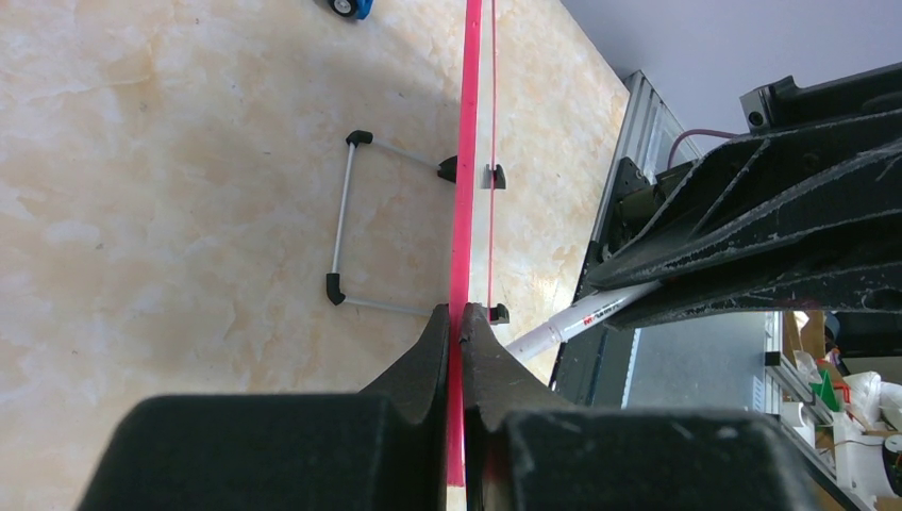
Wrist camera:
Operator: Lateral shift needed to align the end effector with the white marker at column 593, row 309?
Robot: right by 4.8 centimetres
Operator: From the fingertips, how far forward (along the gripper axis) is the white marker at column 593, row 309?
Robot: 1.0 centimetres
